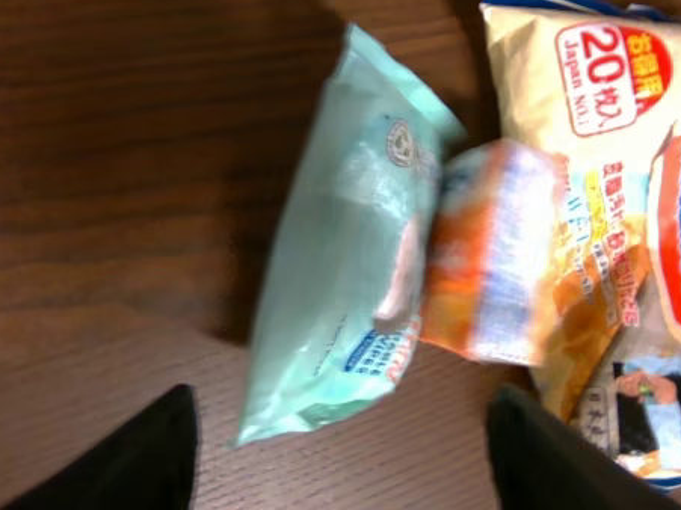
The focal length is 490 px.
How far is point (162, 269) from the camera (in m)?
0.175
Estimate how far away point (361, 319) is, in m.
0.152
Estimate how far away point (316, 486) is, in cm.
19.4
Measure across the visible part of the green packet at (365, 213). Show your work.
Real size ≈ 12.8 cm
Edge pixels: (310, 430), (403, 67)
Size in the image = √((403 - 310)² + (430 - 67)²) = 375 px
